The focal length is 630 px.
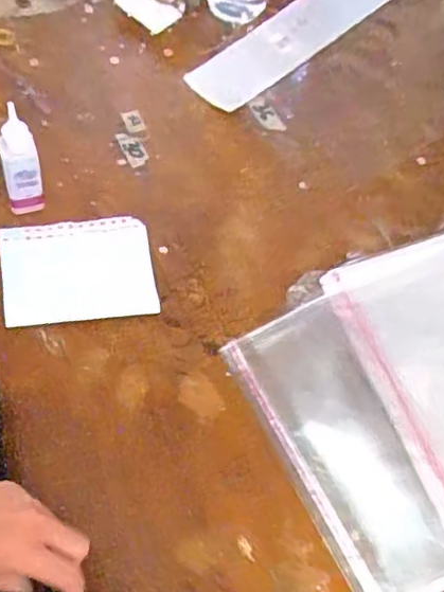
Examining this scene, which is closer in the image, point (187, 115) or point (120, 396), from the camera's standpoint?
point (120, 396)

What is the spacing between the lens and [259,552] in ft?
1.836

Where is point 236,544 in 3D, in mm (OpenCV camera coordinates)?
(14, 233, 559)

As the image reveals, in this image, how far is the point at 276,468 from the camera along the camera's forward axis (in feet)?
1.971

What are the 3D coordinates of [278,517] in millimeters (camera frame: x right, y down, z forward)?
(53, 211, 576)

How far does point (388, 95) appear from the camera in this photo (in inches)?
34.45

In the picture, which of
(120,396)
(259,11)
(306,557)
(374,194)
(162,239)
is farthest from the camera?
(259,11)

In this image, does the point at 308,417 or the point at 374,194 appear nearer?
the point at 308,417

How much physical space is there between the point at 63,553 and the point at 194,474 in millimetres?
202

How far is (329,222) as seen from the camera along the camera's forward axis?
0.764 meters

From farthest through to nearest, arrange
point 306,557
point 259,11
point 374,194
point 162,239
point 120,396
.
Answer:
point 259,11 > point 374,194 > point 162,239 > point 120,396 > point 306,557

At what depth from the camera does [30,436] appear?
23.10 inches

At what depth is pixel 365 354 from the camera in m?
0.659

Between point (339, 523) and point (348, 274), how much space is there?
261mm

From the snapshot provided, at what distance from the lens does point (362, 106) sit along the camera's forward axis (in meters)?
0.853

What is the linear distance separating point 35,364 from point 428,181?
0.513 m

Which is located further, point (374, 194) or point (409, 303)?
point (374, 194)

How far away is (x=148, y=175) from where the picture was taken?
2.512 feet

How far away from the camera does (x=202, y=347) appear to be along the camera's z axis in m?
0.661

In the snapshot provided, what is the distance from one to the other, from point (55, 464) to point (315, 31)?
0.642 metres

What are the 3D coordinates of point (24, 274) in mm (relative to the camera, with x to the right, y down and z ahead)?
(-211, -21, 657)

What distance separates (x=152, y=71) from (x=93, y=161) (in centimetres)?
15.4

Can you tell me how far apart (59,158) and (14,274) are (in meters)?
0.168
